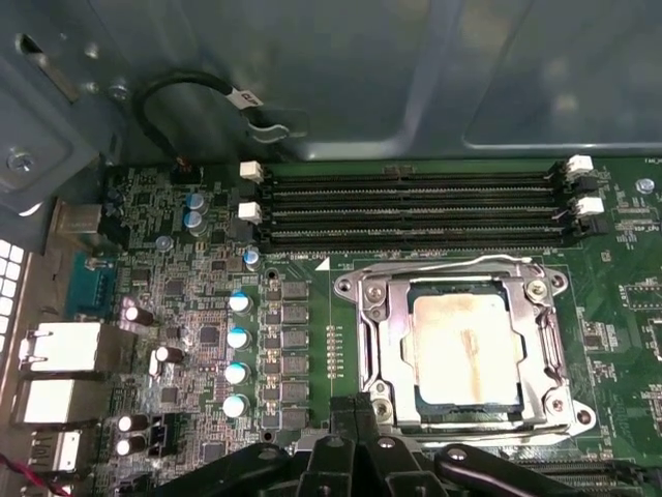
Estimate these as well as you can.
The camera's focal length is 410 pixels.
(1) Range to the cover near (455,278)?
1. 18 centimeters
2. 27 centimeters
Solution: 1. 18 centimeters
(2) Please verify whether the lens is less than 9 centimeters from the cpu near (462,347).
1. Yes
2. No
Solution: 2. No
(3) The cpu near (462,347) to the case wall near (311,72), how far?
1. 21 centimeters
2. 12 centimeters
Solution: 2. 12 centimeters
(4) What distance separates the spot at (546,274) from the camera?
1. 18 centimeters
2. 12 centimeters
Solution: 1. 18 centimeters
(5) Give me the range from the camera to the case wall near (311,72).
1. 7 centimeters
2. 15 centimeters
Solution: 2. 15 centimeters
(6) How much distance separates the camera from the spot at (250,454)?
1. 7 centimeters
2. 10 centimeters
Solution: 2. 10 centimeters
